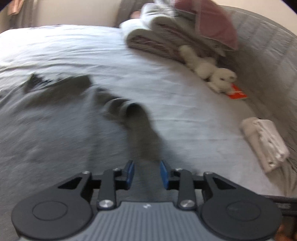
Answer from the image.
- Looking at this photo, would you say the white stuffed animal at [213, 74] is nearer to the camera than the spot at [131, 145]? (yes/no)
- no
- Check if the light grey bedsheet at [185, 115] is closer to camera than the dark grey garment at [141, 128]. (yes/no)
- no
- what depth is the folded white cloth at [263, 142] at
Reply in plain English.
- Approximately 0.302 meters.
